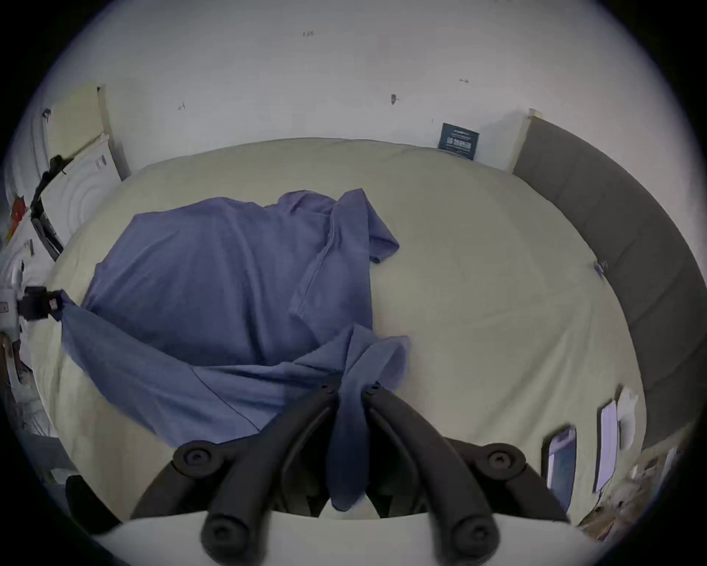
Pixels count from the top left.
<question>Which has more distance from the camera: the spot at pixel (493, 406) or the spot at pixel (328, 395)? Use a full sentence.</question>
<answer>Between the spot at pixel (328, 395) and the spot at pixel (493, 406), the more distant from the lens is the spot at pixel (493, 406).</answer>
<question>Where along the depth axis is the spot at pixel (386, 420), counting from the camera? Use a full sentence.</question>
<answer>The image puts the spot at pixel (386, 420) at a depth of 6.8cm.</answer>
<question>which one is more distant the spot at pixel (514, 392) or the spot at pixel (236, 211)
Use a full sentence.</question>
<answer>In this photo, of the spot at pixel (514, 392) and the spot at pixel (236, 211), the more distant one is the spot at pixel (236, 211).</answer>
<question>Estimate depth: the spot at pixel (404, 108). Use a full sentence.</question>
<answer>The spot at pixel (404, 108) sits 61.4cm from the camera.</answer>
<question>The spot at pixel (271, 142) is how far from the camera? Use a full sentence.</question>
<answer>Relative to the camera, the spot at pixel (271, 142) sits at a depth of 67.8cm.</answer>
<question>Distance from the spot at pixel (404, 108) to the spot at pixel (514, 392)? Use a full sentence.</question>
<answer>The vector from the spot at pixel (514, 392) to the spot at pixel (404, 108) has a length of 92.3cm.</answer>
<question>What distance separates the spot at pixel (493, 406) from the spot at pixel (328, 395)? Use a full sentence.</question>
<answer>The actual distance between the spot at pixel (493, 406) and the spot at pixel (328, 395) is close to 18.8cm.</answer>
